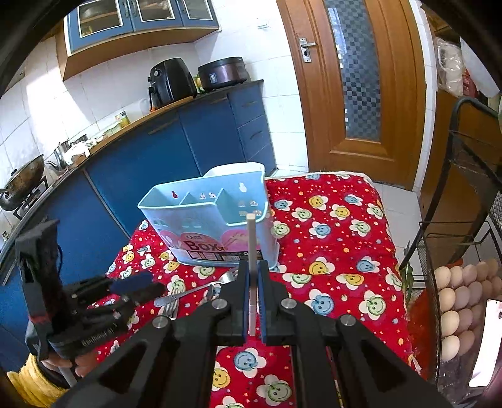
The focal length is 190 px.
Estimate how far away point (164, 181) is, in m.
0.760
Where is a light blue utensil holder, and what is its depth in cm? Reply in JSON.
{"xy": [197, 216], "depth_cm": 22.8}
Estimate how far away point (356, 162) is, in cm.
119.4
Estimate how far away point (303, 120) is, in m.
1.196
